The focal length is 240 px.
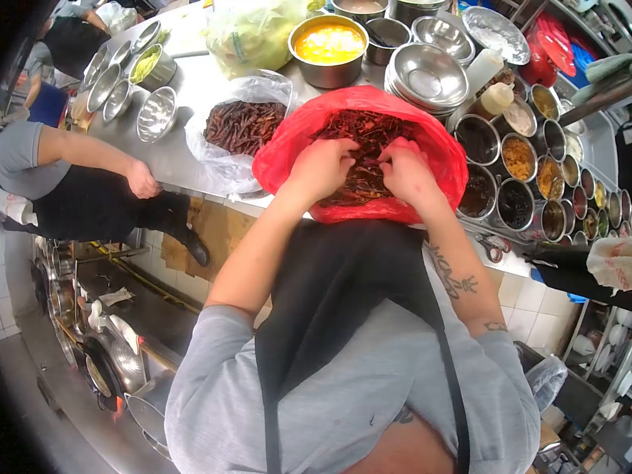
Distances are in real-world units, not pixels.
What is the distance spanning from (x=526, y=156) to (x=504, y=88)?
0.204 meters

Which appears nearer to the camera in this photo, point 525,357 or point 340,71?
point 340,71

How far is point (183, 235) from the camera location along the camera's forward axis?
1.336 meters

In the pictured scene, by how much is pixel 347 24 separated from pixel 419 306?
0.600 m

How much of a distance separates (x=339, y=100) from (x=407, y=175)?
158 mm

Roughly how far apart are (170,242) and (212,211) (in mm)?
376

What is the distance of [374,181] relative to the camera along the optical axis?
1.440 ft

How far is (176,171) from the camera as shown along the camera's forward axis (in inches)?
22.99

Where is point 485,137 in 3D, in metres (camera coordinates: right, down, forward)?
(0.392, -0.237, 0.431)

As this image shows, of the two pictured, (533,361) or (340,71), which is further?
(533,361)

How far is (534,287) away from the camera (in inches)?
45.73

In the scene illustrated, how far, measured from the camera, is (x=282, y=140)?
0.331 metres

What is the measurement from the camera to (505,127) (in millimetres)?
426

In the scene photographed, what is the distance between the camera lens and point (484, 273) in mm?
309

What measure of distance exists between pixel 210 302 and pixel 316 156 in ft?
0.877

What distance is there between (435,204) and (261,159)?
0.269 m

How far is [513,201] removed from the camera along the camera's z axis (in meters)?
0.406

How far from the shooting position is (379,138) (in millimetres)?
431

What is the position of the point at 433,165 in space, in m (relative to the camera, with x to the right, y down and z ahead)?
(0.234, -0.144, 0.432)

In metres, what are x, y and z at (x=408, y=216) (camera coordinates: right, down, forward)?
(0.158, -0.035, 0.393)
